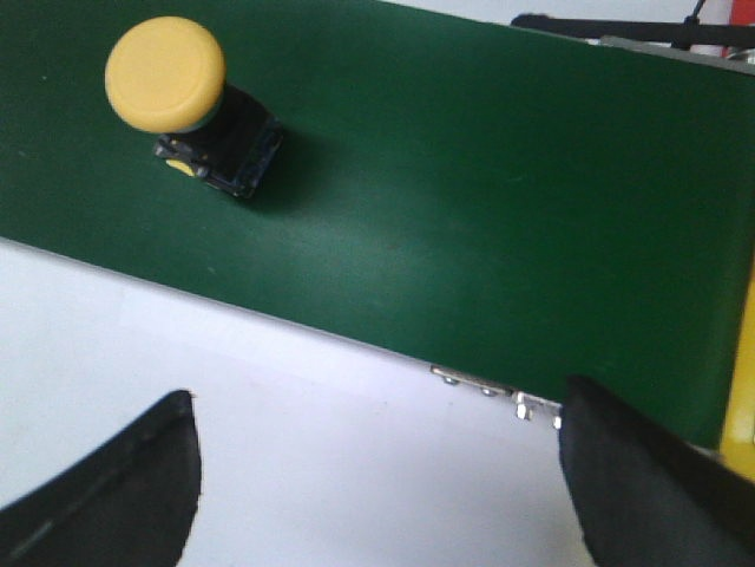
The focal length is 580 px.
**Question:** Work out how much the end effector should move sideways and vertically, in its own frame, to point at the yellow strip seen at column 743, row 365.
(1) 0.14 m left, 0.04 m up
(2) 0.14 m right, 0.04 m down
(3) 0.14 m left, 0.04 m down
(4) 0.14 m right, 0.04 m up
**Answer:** (2)

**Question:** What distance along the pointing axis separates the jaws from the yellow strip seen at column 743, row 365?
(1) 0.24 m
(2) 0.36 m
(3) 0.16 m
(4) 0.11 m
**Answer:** (4)

